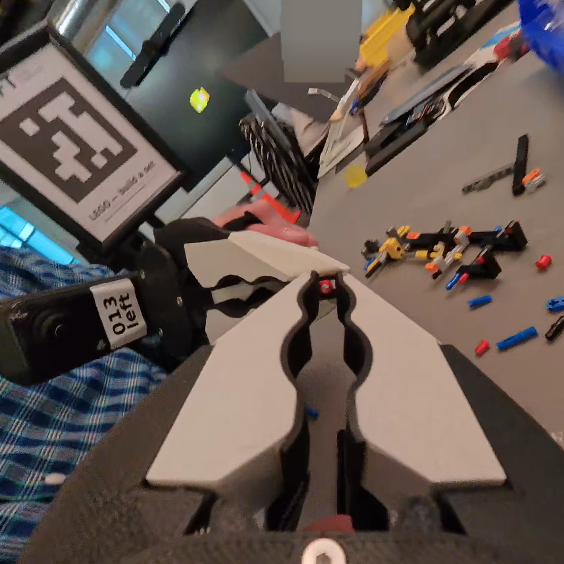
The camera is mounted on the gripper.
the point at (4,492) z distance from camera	24 centimeters
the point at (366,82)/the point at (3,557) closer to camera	the point at (3,557)
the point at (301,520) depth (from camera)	23 centimeters
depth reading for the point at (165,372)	40 centimeters
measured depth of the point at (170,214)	491 centimeters
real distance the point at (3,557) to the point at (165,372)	19 centimeters
